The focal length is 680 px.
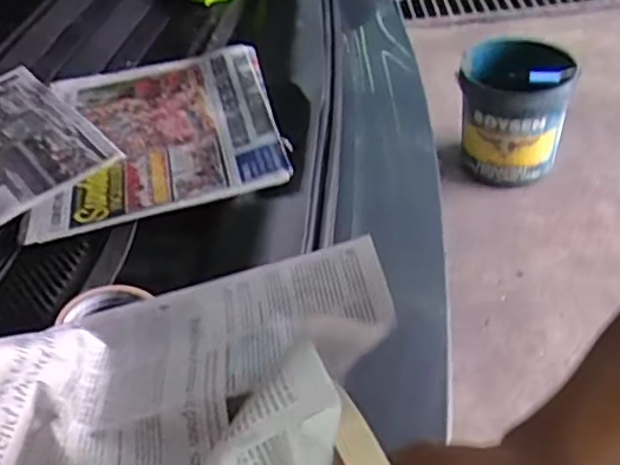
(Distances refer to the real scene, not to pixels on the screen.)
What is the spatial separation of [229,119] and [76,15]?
1.287ft

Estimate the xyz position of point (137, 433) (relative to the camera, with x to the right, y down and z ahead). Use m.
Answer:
(-0.117, 0.137, 0.465)

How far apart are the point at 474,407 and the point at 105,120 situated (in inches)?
37.15

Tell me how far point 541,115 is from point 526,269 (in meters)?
0.42

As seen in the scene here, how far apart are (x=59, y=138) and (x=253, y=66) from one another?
0.25m

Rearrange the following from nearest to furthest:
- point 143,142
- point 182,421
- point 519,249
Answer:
point 182,421
point 143,142
point 519,249

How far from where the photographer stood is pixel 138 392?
495 millimetres

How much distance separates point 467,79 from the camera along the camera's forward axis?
6.024ft

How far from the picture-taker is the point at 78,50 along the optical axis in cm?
106.1

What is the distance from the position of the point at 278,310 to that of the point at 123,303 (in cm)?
14.9

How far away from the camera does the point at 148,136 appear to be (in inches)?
31.52

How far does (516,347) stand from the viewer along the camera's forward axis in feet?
5.01

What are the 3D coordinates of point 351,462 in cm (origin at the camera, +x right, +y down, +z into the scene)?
(2.0, 10.9, 32.1)

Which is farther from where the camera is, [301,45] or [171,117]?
[301,45]

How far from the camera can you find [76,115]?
84.7cm

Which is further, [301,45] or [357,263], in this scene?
[301,45]

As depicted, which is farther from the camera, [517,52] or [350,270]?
[517,52]

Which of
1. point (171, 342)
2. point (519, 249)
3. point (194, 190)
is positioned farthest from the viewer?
point (519, 249)

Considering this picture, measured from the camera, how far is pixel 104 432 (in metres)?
0.47

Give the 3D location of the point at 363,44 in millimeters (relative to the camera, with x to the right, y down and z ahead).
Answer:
(117, -414, 1493)

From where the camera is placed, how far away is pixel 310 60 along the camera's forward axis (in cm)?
129.7

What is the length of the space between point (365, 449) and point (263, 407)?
5.4 cm

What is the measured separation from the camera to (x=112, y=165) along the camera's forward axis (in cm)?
75.2
